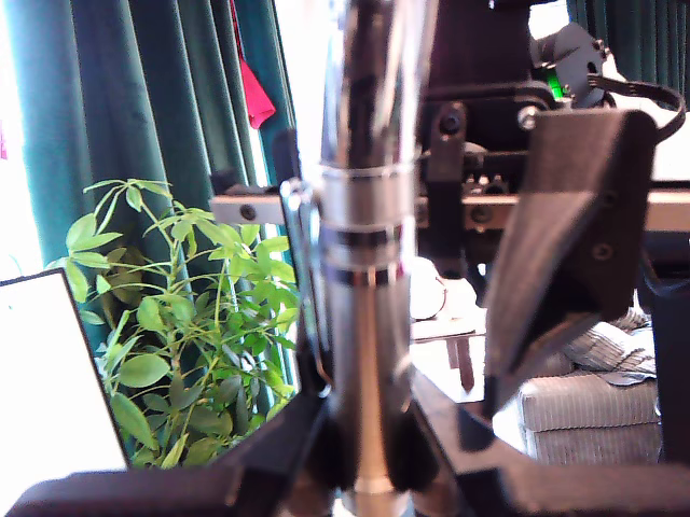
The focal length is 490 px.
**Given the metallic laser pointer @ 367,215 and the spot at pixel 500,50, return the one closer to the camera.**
the metallic laser pointer @ 367,215

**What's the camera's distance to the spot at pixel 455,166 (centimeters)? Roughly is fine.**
17 cm

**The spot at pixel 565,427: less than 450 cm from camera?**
yes

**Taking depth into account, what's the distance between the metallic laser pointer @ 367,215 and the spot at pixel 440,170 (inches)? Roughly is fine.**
4 in

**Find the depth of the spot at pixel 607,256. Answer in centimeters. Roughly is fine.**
15 cm

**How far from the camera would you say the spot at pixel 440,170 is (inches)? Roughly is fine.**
7 in

